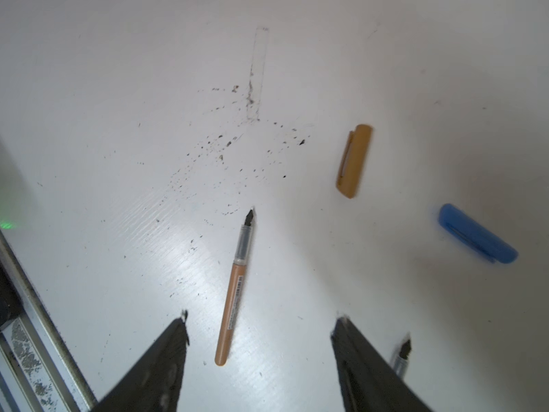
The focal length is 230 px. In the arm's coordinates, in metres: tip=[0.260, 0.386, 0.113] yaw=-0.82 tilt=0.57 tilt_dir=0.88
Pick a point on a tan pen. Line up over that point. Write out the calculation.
Tan pen: pixel (232, 296)
Going straight down, the gripper lands at: (267, 274)
Offset right in the picture ≈ -0.029 m
Offset up in the picture ≈ -0.015 m
Picture right, in the arm's axes = (cos(yaw), sin(yaw)) = (cos(-0.82), sin(-0.82)) = (0.682, -0.731)
Picture up, in the arm's axes = (-sin(yaw), cos(yaw)) = (0.731, 0.682)
Move = offset right × picture right + offset up × picture up = -0.029 × (0.682, -0.731) + (-0.015) × (0.731, 0.682) = (-0.031, 0.011) m
New position = tip + move = (0.260, 0.386) + (-0.031, 0.011) = (0.229, 0.397) m
Distance to move = √((-0.031)² + 0.011²) = 0.033 m
Lined up already (within 0.02 m)? 0.033 ≥ 0.02, so no
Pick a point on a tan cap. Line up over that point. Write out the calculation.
Tan cap: pixel (354, 160)
Going straight down, the gripper lands at: (267, 274)
Offset right in the picture ≈ 0.073 m
Offset up in the picture ≈ 0.090 m
Picture right, in the arm's axes = (cos(yaw), sin(yaw)) = (cos(-0.82), sin(-0.82)) = (0.682, -0.731)
Picture up, in the arm's axes = (-sin(yaw), cos(yaw)) = (0.731, 0.682)
Move = offset right × picture right + offset up × picture up = 0.073 × (0.682, -0.731) + 0.090 × (0.731, 0.682) = (0.116, 0.008) m
New position = tip + move = (0.260, 0.386) + (0.116, 0.008) = (0.376, 0.394) m
Distance to move = √(0.116² + 0.008²) = 0.116 m
Lined up already (within 0.02 m)? 0.116 ≥ 0.02, so no
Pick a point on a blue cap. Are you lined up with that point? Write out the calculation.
Blue cap: pixel (477, 233)
Going straight down, the gripper lands at: (267, 274)
Offset right in the picture ≈ 0.163 m
Offset up in the picture ≈ 0.034 m
Picture right, in the arm's axes = (cos(yaw), sin(yaw)) = (cos(-0.82), sin(-0.82)) = (0.682, -0.731)
Picture up, in the arm's axes = (-sin(yaw), cos(yaw)) = (0.731, 0.682)
Move = offset right × picture right + offset up × picture up = 0.163 × (0.682, -0.731) + 0.034 × (0.731, 0.682) = (0.136, -0.096) m
New position = tip + move = (0.260, 0.386) + (0.136, -0.096) = (0.396, 0.290) m
Distance to move = √(0.136² + (-0.096)²) = 0.166 m
Lined up (within 0.02 m)? 0.166 ≥ 0.02, so no
